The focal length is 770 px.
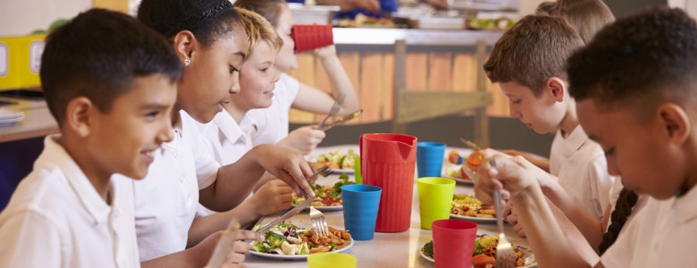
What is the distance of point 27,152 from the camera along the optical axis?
3242 millimetres

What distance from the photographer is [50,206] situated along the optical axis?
3.55 ft

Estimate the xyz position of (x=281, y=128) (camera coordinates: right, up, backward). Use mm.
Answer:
(-262, 23, -3012)

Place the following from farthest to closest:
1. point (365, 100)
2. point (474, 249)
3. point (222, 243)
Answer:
point (365, 100), point (474, 249), point (222, 243)

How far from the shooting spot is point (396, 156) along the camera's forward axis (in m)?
1.77

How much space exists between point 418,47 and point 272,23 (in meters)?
2.80

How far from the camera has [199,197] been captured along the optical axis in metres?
2.15

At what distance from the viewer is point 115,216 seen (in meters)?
1.25

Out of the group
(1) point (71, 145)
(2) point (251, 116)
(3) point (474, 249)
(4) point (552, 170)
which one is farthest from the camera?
(2) point (251, 116)

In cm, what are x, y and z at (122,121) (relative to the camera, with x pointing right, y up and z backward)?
(-34, 2, -116)

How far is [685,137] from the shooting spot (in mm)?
1012

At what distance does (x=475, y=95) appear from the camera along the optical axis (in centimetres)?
481

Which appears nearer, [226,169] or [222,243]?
[222,243]

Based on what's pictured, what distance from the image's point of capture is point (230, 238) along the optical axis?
1.00 m

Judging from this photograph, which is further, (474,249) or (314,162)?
(314,162)

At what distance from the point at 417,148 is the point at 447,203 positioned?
1.66 ft

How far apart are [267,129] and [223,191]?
839mm

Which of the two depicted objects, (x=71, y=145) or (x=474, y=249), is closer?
(x=71, y=145)

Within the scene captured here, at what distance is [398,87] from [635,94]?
420 cm

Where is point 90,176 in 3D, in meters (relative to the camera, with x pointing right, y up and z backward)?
(-0.41, -0.07, -1.21)

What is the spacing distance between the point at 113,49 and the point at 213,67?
596 mm

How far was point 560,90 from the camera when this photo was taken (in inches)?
75.7

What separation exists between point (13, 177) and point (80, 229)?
2.28 m
